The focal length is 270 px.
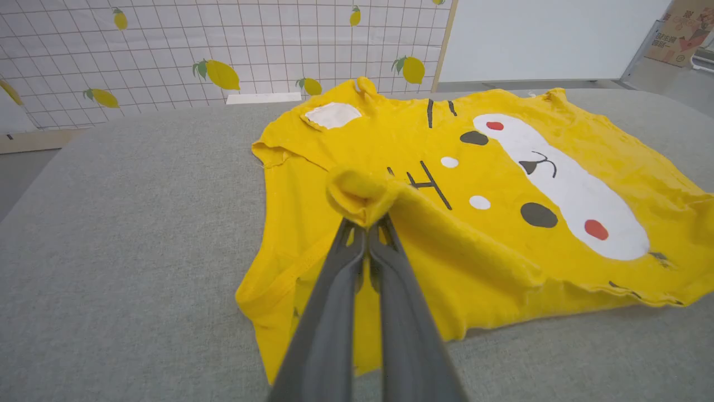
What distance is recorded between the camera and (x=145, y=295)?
0.582 ft

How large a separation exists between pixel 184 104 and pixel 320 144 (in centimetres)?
75.2

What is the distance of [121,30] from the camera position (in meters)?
0.660

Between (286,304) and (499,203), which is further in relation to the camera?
(499,203)

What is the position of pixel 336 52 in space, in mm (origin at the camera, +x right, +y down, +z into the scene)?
(-60, -416, 813)

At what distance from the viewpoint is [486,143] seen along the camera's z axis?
310mm

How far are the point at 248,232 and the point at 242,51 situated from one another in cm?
73.1

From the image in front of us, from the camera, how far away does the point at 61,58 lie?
0.667m

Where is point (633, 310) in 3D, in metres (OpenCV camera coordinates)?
(0.203, 0.087, 0.187)

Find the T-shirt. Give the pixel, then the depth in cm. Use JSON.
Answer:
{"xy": [642, 162], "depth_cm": 29.7}

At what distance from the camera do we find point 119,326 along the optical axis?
16.3 cm

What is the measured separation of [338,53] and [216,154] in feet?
2.168

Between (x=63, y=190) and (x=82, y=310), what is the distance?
160 mm

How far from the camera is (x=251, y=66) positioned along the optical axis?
791mm

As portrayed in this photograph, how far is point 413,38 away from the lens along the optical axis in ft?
2.732

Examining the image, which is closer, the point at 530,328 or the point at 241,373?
the point at 241,373

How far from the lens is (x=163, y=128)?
1.084 ft
